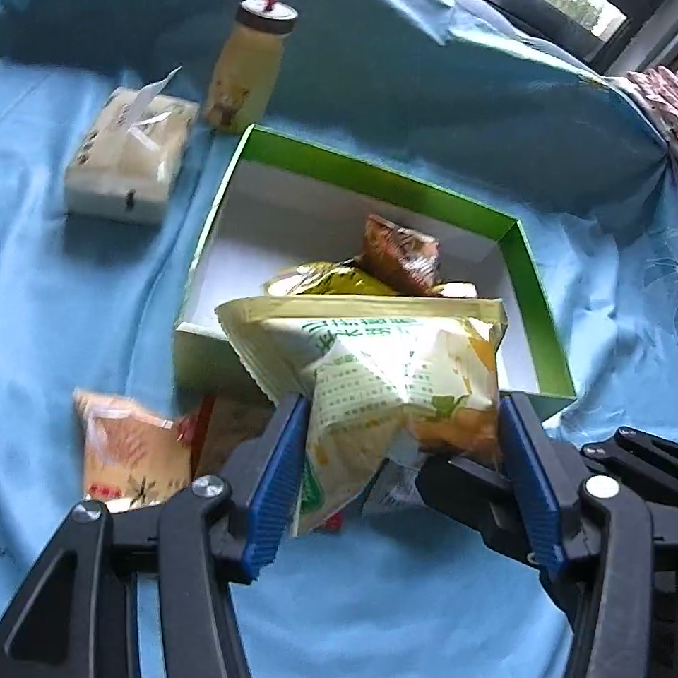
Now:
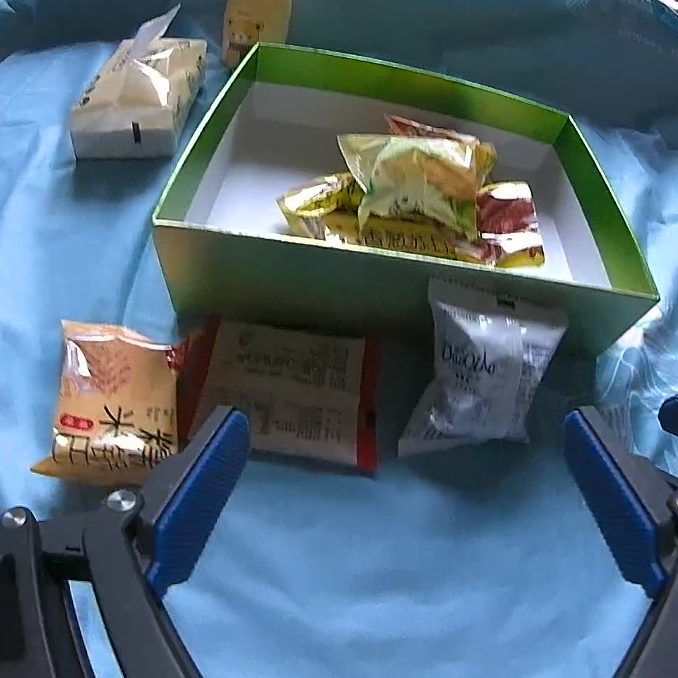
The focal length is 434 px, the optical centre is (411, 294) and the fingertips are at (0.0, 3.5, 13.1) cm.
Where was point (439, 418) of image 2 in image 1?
[399, 491]
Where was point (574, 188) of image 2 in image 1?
[512, 284]
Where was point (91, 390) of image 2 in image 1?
[114, 462]
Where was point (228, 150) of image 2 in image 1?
[216, 228]
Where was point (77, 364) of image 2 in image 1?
[98, 437]
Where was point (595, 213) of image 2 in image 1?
[529, 313]
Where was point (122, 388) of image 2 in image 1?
[142, 461]
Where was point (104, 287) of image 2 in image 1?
[105, 356]
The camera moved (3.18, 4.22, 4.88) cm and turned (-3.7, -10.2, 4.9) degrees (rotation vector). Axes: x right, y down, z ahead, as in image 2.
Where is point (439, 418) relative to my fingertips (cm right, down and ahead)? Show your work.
Same point in image 1: (399, 491)
Lens distortion: noticeable, but triangulation still works here
Without the rotation = (399, 491) rotated by (3.7, 10.2, -4.9) degrees = (492, 458)
Disparity in x = 492 - 439 = 53 px
Pixels from centre = 492 - 411 = 81 px
Depth = (focal length * move right - pixels from centre * move ahead) / disparity = (434 * 3.18 - 81 * 4.88) / 53 = (1380.12 - 395.28) / 53 = 984.84 / 53 = 18.6 cm
Right of the camera: about 1.3 cm
Down from the camera: about 5.5 cm
Offset = (right, down, depth) - fingertips = (1.3, 5.5, 18.6) - (0.0, 3.5, 13.1) = (1.3, 2.0, 5.5) cm
Between the fingers? no
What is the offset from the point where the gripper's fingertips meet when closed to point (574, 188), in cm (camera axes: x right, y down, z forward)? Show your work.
Same point in image 1: (512, 284)
Lens distortion: too large to triangulate
Estimated depth: about 32.4 cm
Right of the camera: about 13.1 cm
Down from the camera: about -8.5 cm
Offset = (right, down, depth) - fingertips = (13.1, -8.5, 32.4) - (0.0, 3.5, 13.1) = (13.1, -12.0, 19.3) cm
Between the fingers? no
